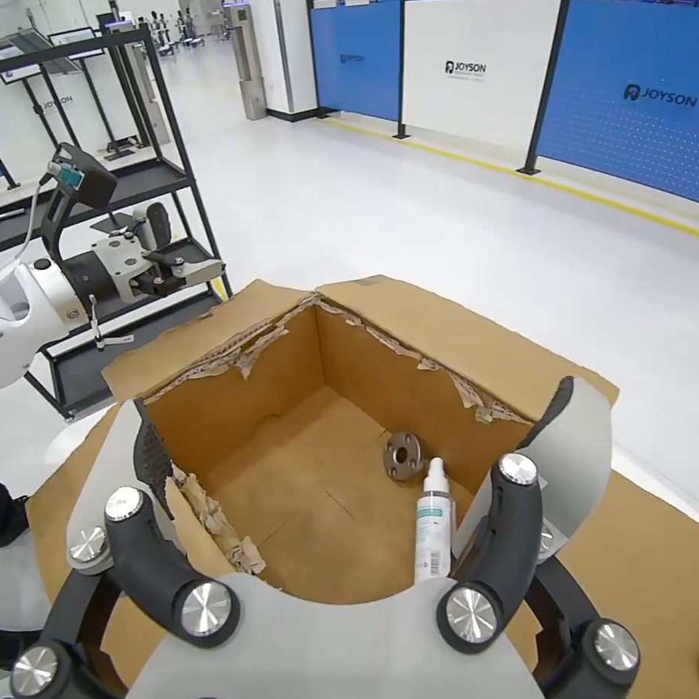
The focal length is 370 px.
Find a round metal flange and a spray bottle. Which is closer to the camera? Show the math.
Round metal flange: at (405, 458), depth ≈ 42.5 cm
Spray bottle: at (435, 507), depth ≈ 36.3 cm
Depths: 36.3 < 42.5
Answer: spray bottle
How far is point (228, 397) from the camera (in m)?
0.408
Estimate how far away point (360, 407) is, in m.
0.490
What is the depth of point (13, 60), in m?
0.808
